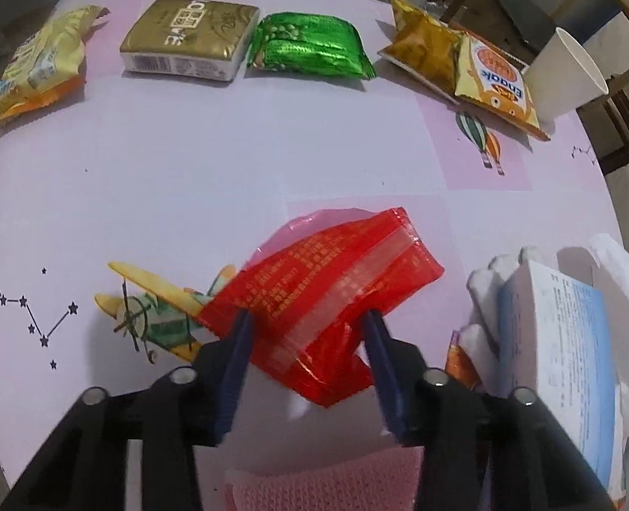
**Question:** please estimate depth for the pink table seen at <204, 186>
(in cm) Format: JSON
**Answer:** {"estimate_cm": 13.9}

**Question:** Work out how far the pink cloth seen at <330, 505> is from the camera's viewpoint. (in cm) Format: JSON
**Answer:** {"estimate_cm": 11.1}

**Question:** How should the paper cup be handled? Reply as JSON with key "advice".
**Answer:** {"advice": "Grip it lightly so the thin sides don't crush."}

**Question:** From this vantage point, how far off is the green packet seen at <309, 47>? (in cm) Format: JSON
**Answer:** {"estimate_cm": 15.1}

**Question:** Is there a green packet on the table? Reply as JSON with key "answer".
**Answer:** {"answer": "yes"}

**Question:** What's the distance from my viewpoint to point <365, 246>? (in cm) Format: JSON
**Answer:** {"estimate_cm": 12.1}

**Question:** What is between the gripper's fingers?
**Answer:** A shiny red packet

